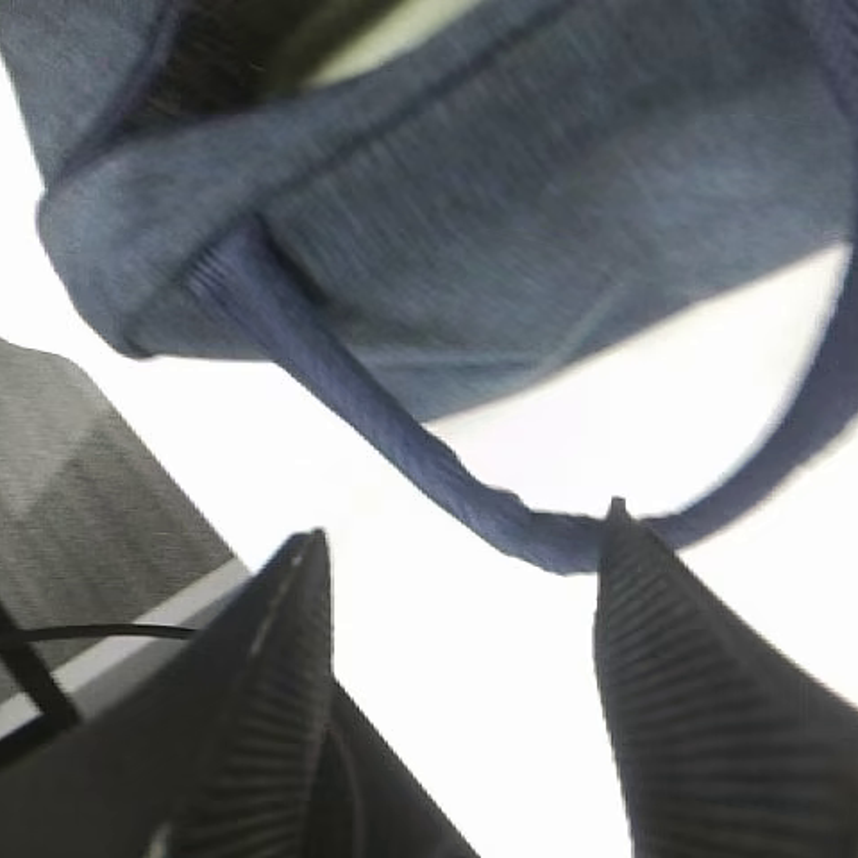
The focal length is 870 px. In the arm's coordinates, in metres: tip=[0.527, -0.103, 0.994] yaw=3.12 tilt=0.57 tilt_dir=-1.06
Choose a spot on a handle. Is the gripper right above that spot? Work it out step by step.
Handle: pixel (483, 508)
Spot straight below the gripper: (550, 537)
Gap right in the picture ≈ -0.012 m
Gap up in the picture ≈ 0.007 m
Picture right, in the arm's axes = (cos(yaw), sin(yaw)) = (cos(3.12), sin(3.12)) = (-1.000, 0.022)
Picture up, in the arm's axes = (-sin(yaw), cos(yaw)) = (-0.022, -1.000)
Move = gap right × picture right + gap up × picture up = -0.012 × (-1.000, 0.022) + 0.007 × (-0.022, -1.000) = (0.012, -0.007) m
Target = tip + move = (0.527, -0.103) + (0.012, -0.007) = (0.539, -0.110) m
Length of the move = √(0.012² + (-0.007)²) = 0.014 m
Lined up (within 0.02 m)? 0.014 < 0.02, so yes
